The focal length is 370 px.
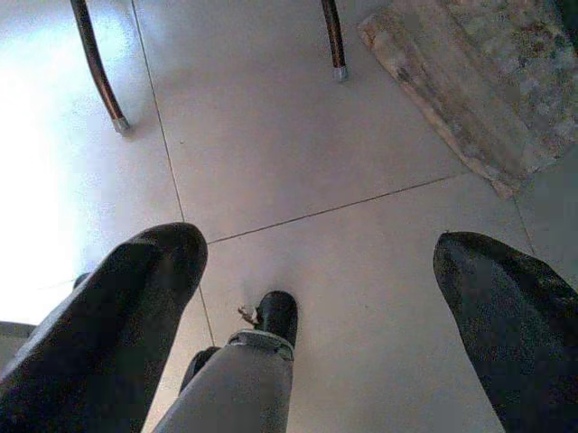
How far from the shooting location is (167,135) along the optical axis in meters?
0.652

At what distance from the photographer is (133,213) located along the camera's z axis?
639mm

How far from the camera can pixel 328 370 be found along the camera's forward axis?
624mm

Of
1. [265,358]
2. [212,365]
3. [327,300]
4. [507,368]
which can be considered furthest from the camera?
[327,300]

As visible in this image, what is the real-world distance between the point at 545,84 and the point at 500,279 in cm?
77.9

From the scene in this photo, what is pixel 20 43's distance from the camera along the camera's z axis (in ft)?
2.200

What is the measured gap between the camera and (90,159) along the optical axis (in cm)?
64.9

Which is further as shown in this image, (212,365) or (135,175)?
(135,175)

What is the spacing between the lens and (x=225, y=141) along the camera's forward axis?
2.141ft

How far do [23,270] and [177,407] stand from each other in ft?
1.988

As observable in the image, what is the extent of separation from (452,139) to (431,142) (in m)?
0.040

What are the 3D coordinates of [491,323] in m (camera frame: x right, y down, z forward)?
(0.043, 0.024, 0.077)

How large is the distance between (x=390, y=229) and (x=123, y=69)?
0.564 m

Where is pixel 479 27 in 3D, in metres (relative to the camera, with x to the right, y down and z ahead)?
(0.354, -0.346, 0.681)

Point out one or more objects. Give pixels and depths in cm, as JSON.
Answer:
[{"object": "tiled floor", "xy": [298, 135], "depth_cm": 65.6}]

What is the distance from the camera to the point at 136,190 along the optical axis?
2.109 ft

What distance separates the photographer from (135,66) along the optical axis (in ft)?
2.176

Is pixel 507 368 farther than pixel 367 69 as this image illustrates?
No
